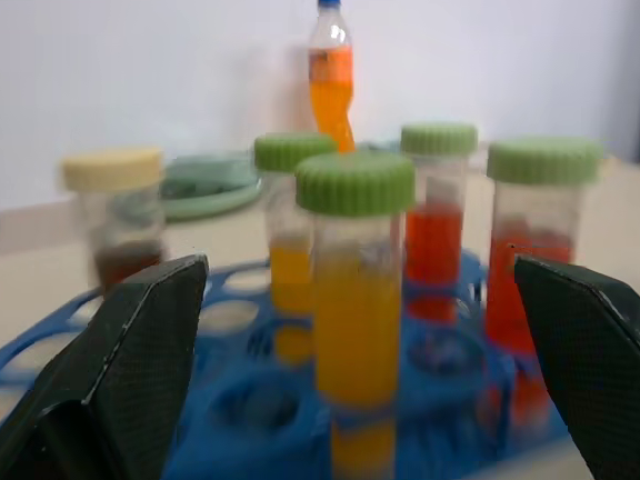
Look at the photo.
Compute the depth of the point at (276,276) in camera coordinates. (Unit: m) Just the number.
0.192
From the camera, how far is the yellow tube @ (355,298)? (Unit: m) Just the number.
0.118
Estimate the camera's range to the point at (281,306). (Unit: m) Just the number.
0.196
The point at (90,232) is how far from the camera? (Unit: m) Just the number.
0.164
